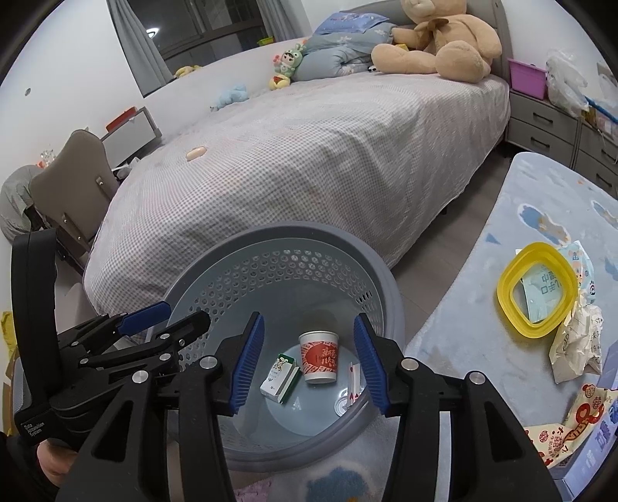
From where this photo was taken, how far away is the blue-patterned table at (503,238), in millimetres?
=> ~195 mm
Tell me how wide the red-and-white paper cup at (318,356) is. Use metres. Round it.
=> ~0.06 m
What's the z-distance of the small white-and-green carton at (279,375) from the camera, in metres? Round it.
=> ~0.38 m
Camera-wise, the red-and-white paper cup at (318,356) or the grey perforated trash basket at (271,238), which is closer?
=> the grey perforated trash basket
